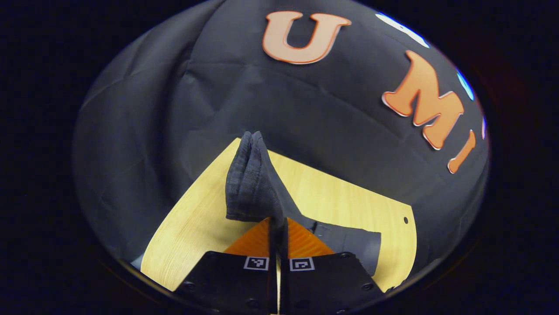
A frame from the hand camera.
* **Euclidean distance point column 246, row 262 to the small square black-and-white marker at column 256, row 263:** 0.5 cm
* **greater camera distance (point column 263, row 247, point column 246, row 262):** Point column 263, row 247
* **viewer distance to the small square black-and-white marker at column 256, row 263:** 5.7 cm
